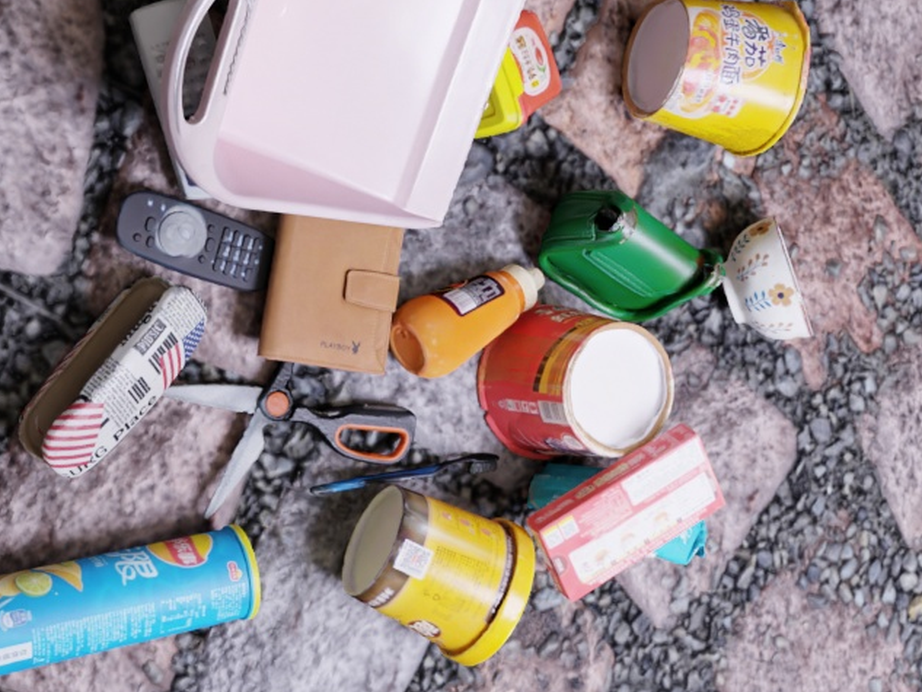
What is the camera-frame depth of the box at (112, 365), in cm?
95.6
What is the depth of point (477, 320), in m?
1.06
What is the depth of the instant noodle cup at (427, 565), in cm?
105.0
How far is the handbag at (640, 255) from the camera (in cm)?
111.9
